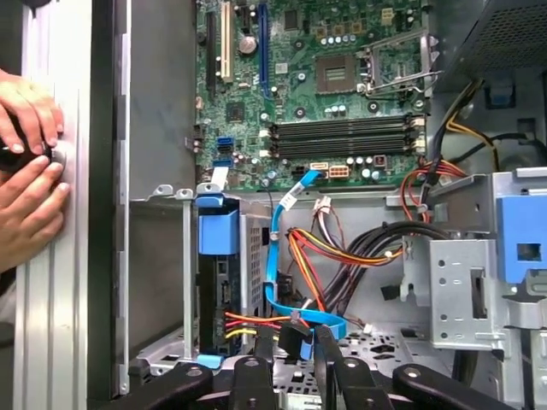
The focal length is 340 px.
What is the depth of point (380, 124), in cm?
33.5
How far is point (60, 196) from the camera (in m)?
0.422
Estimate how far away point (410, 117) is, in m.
0.321
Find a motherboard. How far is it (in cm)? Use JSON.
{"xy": [312, 84], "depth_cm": 35.7}
